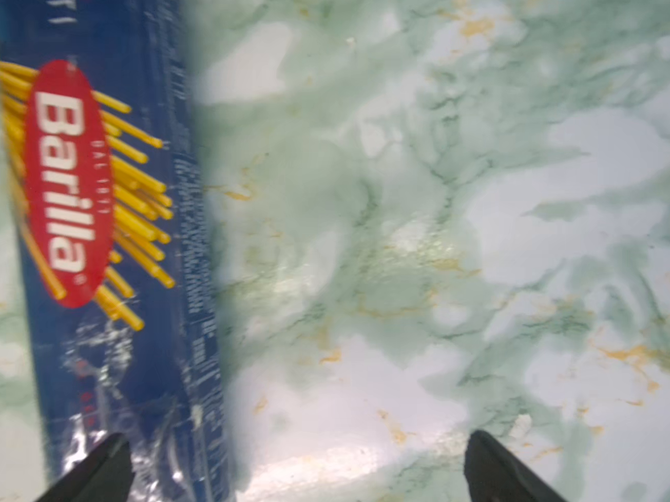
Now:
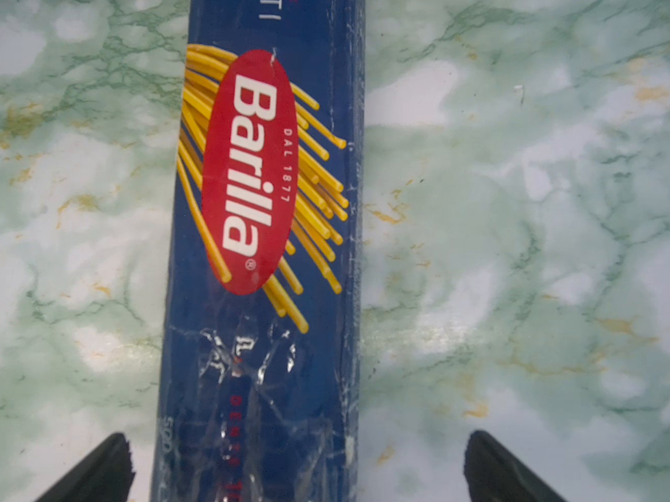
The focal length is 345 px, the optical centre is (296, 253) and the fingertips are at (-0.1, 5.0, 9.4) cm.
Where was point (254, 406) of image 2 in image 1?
[102, 398]
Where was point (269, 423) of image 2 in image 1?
[118, 410]
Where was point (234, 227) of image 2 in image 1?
[60, 247]
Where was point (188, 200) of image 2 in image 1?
[20, 226]
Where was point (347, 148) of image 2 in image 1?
[163, 147]
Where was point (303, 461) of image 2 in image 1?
[151, 434]
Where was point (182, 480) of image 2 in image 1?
[56, 464]
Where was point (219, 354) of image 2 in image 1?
[67, 361]
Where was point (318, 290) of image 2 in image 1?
[148, 290]
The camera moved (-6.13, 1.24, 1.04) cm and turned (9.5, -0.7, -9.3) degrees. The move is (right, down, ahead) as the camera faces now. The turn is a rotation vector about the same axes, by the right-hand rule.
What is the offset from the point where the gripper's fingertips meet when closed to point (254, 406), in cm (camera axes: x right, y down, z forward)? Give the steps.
Match in image 1: (102, 398)
Lens distortion: small
With the camera's turn undone = (102, 398) rotated by (-9.5, 0.7, 9.3) degrees = (65, 432)
Disparity in x = 65 − 254 = -189 px
Pixels from centre = 65 − 296 = -231 px
Depth = (focal length × move right − pixels from centre × move ahead) ÷ disparity = (345 × (-6.13) − (-231) × 1.04) ÷ (-189) = (-2114.85 − (-240.24)) ÷ (-189) = -1874.61 ÷ (-189) = 9.9 cm
Right of the camera ≈ -1.2 cm
Down from the camera ≈ 4.1 cm
From the fingertips = (right, down, depth) − fingertips = (-1.2, 4.1, 9.9) − (-0.1, 5.0, 9.4) = (-1.1, -0.9, 0.5) cm
Would closing now pinch that exact spot? maybe
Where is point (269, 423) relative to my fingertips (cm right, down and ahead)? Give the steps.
Match in image 1: (118, 410)
Lens distortion: small
With the camera's turn undone = (118, 410) rotated by (-9.5, 0.7, 9.3) degrees = (78, 449)
Disparity in x = 78 − 269 = -191 px
Pixels from centre = 78 − 296 = -218 px
Depth = (focal length × move right − pixels from centre × move ahead) ÷ disparity = (345 × (-6.13) − (-218) × 1.04) ÷ (-191) = (-2114.85 − (-226.72)) ÷ (-191) = -1888.13 ÷ (-191) = 9.9 cm
Right of the camera ≈ -0.8 cm
Down from the camera ≈ 4.6 cm
From the fingertips = (right, down, depth) − fingertips = (-0.8, 4.6, 9.9) − (-0.1, 5.0, 9.4) = (-0.7, -0.4, 0.5) cm
Would closing now pinch that exact spot? maybe
